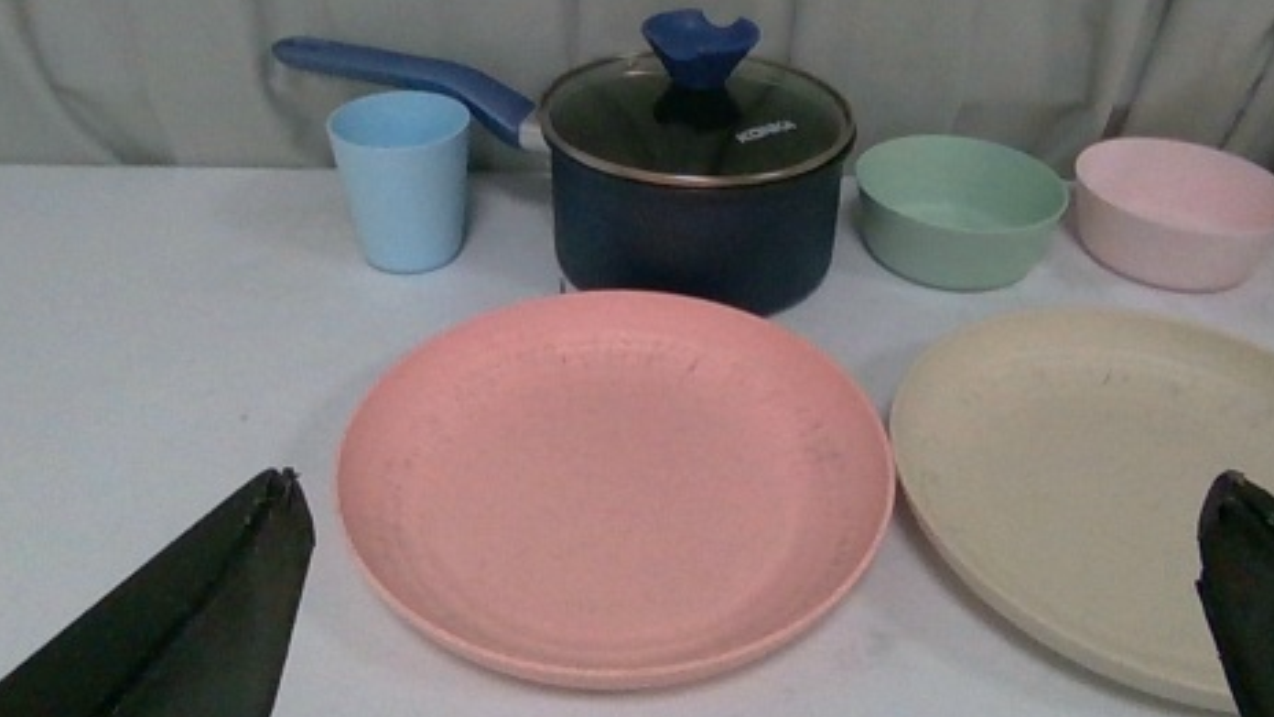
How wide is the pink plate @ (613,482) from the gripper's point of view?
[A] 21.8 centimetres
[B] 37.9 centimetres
A
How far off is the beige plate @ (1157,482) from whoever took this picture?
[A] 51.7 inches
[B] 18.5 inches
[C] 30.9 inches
B
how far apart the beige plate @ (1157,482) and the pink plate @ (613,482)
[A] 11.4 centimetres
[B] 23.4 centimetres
B
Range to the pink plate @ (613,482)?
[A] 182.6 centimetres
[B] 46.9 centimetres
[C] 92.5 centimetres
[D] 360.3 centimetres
B
